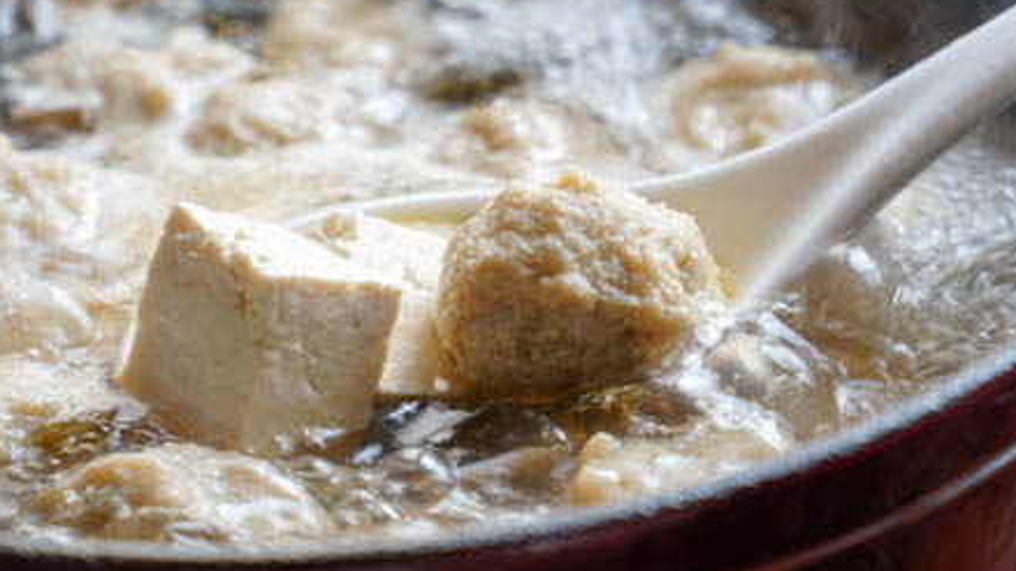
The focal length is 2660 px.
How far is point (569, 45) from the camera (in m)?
0.476
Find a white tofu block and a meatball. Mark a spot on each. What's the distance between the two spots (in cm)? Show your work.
White tofu block: at (256, 333), depth ~ 35.9 cm
Meatball: at (569, 288), depth ~ 36.0 cm
Gap in the image plane ~ 4.3 cm
Depth gap = 36.0 - 35.9 = 0.1 cm
Straight-line distance = sqrt(gap in the image plane**2 + depth gap**2) = sqrt(4.3**2 + 0.1**2) = 4.3 cm
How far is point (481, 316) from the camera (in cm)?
36.3
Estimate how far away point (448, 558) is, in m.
0.285
